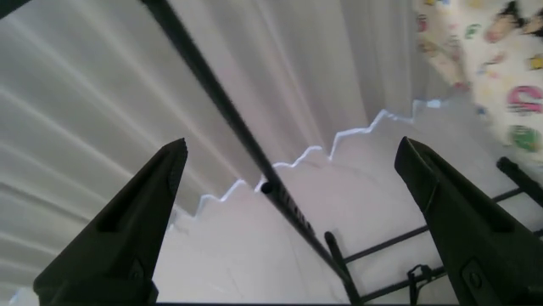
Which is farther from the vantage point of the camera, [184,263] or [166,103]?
[184,263]

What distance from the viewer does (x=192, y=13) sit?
813 mm

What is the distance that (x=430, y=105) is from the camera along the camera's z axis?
1.284 meters

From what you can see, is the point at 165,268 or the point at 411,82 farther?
the point at 165,268

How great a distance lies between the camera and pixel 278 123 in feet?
3.992

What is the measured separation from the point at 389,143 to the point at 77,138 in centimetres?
126.2

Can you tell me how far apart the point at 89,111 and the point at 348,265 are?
1.080 meters

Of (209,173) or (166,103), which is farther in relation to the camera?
(209,173)

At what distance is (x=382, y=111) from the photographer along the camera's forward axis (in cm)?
133.5

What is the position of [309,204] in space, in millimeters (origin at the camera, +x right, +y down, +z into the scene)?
(180, 226, 1244)

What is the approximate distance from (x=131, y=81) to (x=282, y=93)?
0.553m

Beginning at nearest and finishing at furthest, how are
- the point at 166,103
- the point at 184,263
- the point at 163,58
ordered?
1. the point at 163,58
2. the point at 166,103
3. the point at 184,263

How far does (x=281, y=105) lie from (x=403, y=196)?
0.614 metres

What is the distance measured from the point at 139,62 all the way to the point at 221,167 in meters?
0.604

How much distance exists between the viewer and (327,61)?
3.476ft

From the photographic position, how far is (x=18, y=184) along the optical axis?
1046 mm

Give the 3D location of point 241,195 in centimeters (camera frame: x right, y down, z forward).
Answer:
(-14.2, 20.9, 141.7)

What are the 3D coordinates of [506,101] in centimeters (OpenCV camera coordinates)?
(38.2, -8.5, 44.0)

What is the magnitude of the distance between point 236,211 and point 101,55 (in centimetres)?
86.7

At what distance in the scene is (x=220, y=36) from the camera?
2.894 feet

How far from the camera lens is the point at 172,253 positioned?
1370mm

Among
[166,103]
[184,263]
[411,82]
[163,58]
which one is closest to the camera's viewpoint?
[163,58]

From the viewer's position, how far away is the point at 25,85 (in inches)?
32.16
